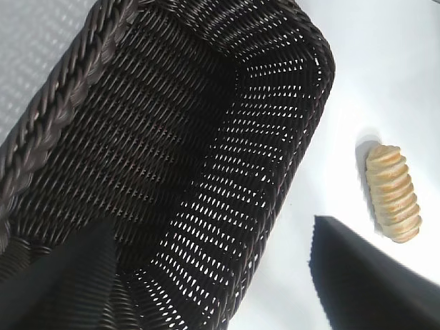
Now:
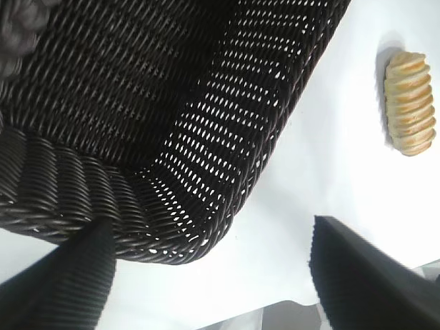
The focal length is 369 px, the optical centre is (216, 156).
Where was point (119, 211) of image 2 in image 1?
[115, 320]
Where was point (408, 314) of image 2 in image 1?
on the gripper
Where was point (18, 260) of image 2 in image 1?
out of view
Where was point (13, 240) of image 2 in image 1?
out of view
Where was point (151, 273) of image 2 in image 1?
out of view
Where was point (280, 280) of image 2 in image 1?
out of view
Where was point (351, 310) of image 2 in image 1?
on the gripper
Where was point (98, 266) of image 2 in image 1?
on the gripper
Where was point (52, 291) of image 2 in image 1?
on the gripper
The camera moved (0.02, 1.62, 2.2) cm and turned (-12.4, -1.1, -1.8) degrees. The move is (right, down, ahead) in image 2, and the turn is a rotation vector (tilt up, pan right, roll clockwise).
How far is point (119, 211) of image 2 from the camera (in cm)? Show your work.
Match in image 1: (115, 320)
Lens distortion: small
With the camera's turn undone = (115, 320) rotated by (12.4, 1.1, 1.8) degrees = (125, 228)
Disparity in y = 228 - 211 = 17 px
Pixels from centre = 228 - 156 = 72 px
Depth = (focal length · move down - pixels from centre · move ahead) / disparity = (369 · 1.62 - 72 · 2.2) / 17 = (597.78 - 158.4) / 17 = 439.38 / 17 = 25.8 cm
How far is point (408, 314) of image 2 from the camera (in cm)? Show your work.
Match in image 1: it moves with the camera, so can't triangulate
Depth ≈ 7.4 cm
